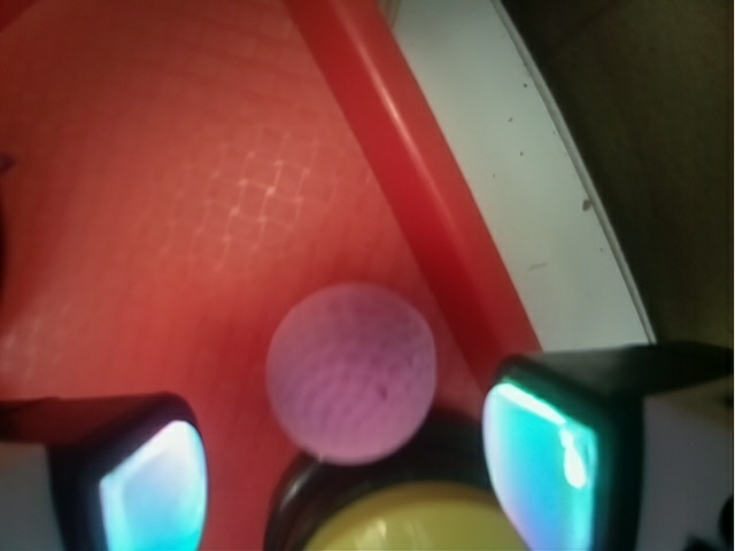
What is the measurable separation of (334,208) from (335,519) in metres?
0.080

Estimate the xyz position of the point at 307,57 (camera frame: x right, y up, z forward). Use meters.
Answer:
(-0.012, 0.063, 0.104)

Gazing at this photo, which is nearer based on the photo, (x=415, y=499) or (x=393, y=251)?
(x=415, y=499)

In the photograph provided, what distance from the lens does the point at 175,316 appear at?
10.9cm

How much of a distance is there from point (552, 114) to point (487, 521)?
11.5cm

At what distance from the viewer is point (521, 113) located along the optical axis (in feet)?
0.369

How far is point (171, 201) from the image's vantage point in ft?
0.346

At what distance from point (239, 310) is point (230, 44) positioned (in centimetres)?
7.5

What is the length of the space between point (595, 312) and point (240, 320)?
0.112 m

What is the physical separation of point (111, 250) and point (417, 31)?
10.9 centimetres

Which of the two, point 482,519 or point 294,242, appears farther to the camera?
point 294,242

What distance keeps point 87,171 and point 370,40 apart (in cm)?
8.5

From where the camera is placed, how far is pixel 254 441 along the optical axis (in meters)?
0.114

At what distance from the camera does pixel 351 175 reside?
10.8 centimetres

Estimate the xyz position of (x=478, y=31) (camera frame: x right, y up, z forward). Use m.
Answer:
(0.039, 0.075, 0.109)

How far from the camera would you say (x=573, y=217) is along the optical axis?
0.382ft

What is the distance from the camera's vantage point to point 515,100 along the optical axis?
11.2cm

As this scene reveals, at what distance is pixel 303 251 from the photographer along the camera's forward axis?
11.0 centimetres

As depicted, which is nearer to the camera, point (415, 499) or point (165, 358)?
point (415, 499)

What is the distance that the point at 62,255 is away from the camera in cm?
10.5

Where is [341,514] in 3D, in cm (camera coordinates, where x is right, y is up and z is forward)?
(-0.2, -5.4, 8.5)
